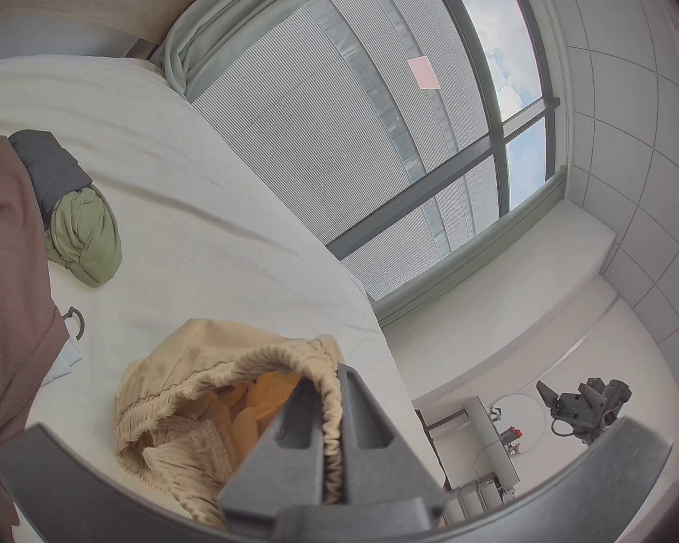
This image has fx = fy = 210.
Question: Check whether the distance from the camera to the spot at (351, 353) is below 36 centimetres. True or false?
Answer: false

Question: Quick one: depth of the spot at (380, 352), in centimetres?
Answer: I'd say 110.7 centimetres.

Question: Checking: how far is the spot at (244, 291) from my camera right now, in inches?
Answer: The depth is 17.4 inches.

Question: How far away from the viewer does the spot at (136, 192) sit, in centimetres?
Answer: I'd say 27.5 centimetres.

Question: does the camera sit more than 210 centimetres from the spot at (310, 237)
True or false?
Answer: false

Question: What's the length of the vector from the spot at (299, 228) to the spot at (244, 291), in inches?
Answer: My estimate is 28.6 inches.

